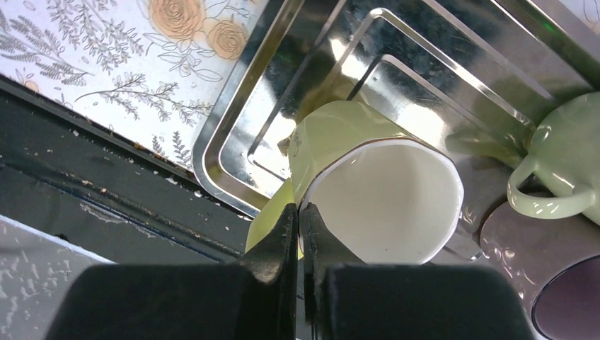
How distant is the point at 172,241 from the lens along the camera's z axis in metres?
0.30

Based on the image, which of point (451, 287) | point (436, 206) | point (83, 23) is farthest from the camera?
point (83, 23)

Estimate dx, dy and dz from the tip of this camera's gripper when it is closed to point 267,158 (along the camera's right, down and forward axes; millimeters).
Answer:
(-30, -31, 113)

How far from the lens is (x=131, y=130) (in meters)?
0.26

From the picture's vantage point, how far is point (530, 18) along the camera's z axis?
21.1 cm

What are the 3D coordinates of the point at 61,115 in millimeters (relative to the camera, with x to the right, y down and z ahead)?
(-202, -48, 253)

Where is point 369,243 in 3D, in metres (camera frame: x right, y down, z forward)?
(0.037, 0.039, 0.169)

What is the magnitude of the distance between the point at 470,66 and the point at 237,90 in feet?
0.58

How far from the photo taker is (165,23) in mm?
222

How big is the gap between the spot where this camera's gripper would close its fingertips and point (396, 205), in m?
0.06

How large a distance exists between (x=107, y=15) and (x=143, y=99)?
0.06 meters

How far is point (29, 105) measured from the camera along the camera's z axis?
250 mm

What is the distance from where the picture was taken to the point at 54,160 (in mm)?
270

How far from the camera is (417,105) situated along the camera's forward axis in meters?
0.24

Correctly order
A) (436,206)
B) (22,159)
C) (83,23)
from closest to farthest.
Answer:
(436,206) → (83,23) → (22,159)

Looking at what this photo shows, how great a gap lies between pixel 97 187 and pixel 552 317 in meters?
0.39

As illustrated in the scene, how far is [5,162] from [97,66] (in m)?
0.13

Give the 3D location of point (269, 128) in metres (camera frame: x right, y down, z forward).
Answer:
(-0.028, -0.037, 0.251)

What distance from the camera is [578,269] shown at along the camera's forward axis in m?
0.20

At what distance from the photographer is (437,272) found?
0.03 meters

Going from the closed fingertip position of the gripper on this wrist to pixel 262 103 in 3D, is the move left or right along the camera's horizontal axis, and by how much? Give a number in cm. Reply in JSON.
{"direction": "left", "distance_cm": 3.2}

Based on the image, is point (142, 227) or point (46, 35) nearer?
point (46, 35)

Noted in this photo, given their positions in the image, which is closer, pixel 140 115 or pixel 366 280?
pixel 366 280

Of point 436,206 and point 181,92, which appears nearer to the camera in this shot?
point 436,206

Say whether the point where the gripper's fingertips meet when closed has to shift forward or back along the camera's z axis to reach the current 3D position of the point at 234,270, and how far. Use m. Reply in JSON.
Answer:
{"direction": "back", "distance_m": 0.116}

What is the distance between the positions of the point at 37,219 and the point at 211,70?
23.2 centimetres

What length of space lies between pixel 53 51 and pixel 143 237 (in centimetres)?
17.3
